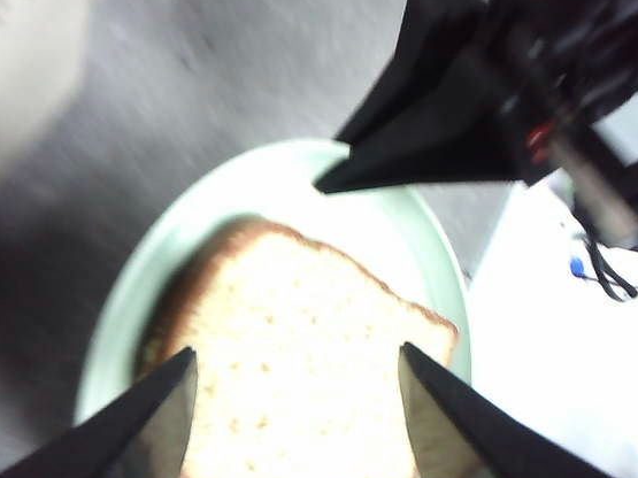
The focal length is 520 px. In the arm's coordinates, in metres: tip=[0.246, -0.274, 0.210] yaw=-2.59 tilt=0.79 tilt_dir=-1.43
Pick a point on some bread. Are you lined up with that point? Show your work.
Bread: at (301, 382)
Going straight down, the gripper lands at: (238, 378)
Gap right in the image ≈ 0.024 m
Gap up in the image ≈ -0.001 m
Image right, in the arm's axes = (cos(yaw), sin(yaw)) = (cos(-2.59), sin(-2.59)) = (-0.852, -0.524)
Image up, in the arm's axes = (-sin(yaw), cos(yaw)) = (0.524, -0.852)
Move = gap right * image right + gap up * image up = 0.024 * (-0.852, -0.524) + (-0.001) * (0.524, -0.852) = (-0.021, -0.012) m
New position = tip + move = (0.246, -0.274) + (-0.021, -0.012) = (0.225, -0.286) m
Distance to move = sqrt((-0.021)^2 + (-0.012)^2) = 0.024 m
Lined up (within 0.02 m)? 0.024 >= 0.02, so no
